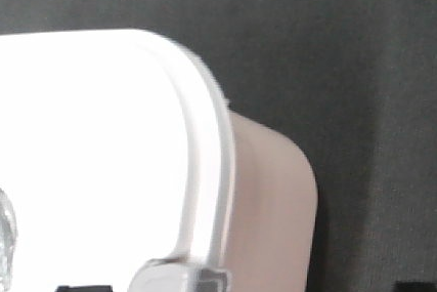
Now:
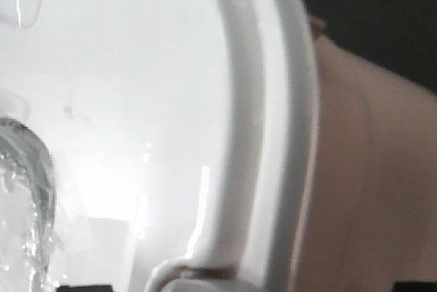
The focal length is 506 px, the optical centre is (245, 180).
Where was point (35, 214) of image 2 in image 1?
[0, 244]
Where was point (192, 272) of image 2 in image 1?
[159, 261]
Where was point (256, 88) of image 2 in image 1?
[196, 145]
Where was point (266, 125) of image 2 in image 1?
[204, 167]
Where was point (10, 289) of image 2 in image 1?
out of view
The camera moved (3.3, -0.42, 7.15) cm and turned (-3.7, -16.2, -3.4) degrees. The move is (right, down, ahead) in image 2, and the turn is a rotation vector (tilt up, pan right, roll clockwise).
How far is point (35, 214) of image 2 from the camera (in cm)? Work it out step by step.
Same point in image 1: (0, 244)
Lens distortion: small
With the camera's turn undone = (0, 244) rotated by (3.7, 16.2, 3.4) degrees = (158, 197)
Disparity in x = 158 - 35 = 123 px
Pixels from centre = 158 - 245 = -87 px
Depth = (focal length * move right - pixels from centre * move ahead) / disparity = (506 * 3.3 - (-87) * 7.15) / 123 = (1669.8 - (-622.05)) / 123 = 2291.85 / 123 = 18.6 cm
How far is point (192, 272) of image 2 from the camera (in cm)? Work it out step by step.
Same point in image 1: (159, 261)
Lens distortion: small
With the camera's turn undone = (159, 261) rotated by (3.7, 16.2, 3.4) degrees = (300, 226)
Disparity in x = 300 - 192 = 108 px
Pixels from centre = 300 - 245 = 55 px
Depth = (focal length * move right - pixels from centre * move ahead) / disparity = (506 * 3.3 - 55 * 7.15) / 108 = (1669.8 - 393.25) / 108 = 1276.55 / 108 = 11.8 cm
